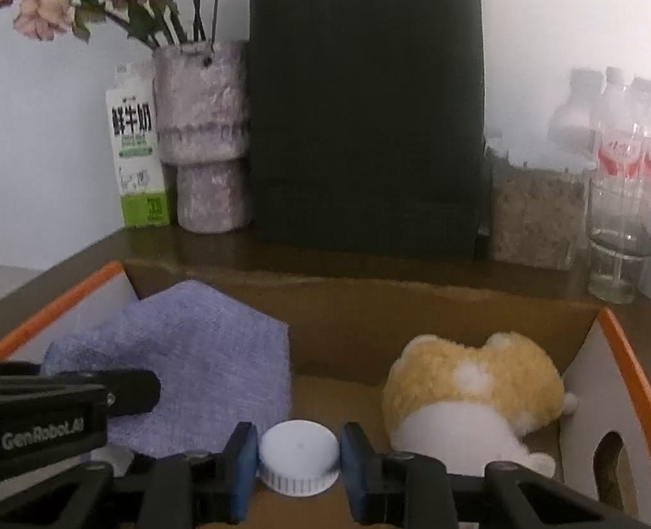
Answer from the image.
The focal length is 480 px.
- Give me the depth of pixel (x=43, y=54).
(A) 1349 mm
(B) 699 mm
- B
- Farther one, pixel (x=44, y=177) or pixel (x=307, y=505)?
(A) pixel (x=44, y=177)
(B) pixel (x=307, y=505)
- A
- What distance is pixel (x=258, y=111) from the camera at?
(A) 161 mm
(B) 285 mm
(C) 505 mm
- C
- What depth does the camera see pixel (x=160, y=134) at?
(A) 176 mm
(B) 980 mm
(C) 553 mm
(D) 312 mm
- C
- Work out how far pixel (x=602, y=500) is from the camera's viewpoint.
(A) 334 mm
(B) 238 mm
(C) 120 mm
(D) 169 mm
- D
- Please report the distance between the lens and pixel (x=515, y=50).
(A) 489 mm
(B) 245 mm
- A
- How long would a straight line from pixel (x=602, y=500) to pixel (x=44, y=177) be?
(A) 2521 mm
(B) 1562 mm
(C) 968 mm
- C
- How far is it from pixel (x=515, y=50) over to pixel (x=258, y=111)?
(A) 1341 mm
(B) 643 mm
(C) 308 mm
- C
